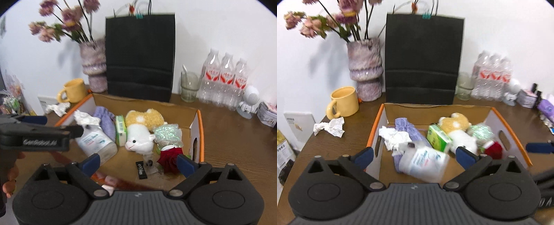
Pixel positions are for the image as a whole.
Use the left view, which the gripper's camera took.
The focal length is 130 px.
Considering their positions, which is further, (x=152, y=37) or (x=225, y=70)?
(x=225, y=70)

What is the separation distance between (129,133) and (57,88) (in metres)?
0.85

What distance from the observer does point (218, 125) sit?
375 millimetres

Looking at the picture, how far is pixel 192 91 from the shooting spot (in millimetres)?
458

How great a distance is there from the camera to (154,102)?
345 mm

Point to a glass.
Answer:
[188,89]

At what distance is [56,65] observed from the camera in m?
0.68

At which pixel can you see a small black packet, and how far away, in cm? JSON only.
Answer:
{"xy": [142, 170], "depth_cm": 26.0}

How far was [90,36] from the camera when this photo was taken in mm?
385

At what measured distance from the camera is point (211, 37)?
0.35m

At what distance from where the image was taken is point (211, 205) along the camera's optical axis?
0.138ft

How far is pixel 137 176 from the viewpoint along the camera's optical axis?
10.08 inches

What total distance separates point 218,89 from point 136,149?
1.325 feet

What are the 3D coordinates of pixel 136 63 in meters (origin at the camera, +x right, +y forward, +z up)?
(-0.008, 0.419, 0.215)

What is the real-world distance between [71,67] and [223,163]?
34.34 inches

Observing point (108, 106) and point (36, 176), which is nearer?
point (36, 176)

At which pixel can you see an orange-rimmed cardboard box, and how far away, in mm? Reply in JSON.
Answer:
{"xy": [200, 121], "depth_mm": 275}

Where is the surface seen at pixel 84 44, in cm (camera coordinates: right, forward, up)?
(-21.7, 41.1, 31.9)

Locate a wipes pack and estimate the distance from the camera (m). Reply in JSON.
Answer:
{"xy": [97, 140], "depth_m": 0.273}

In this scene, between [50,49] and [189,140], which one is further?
[50,49]

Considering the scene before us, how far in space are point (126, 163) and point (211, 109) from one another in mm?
383
